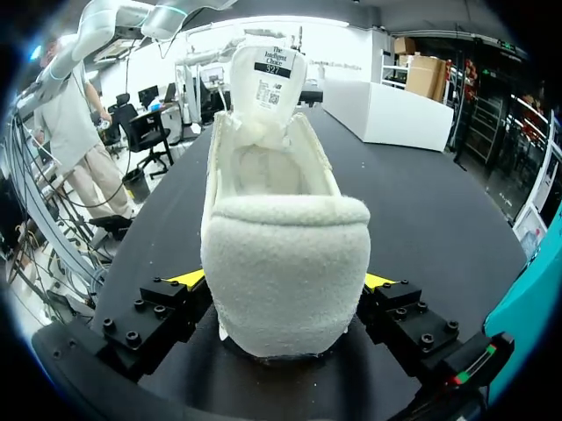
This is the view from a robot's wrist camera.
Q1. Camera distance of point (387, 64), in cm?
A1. roughly 306 centimetres

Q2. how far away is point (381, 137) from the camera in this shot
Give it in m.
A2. roughly 0.37 metres

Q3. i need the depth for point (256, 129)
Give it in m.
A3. roughly 0.15 metres

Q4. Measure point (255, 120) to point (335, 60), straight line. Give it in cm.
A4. roughly 435 centimetres

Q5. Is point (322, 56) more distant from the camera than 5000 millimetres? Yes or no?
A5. no

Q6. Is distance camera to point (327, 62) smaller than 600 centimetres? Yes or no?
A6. yes

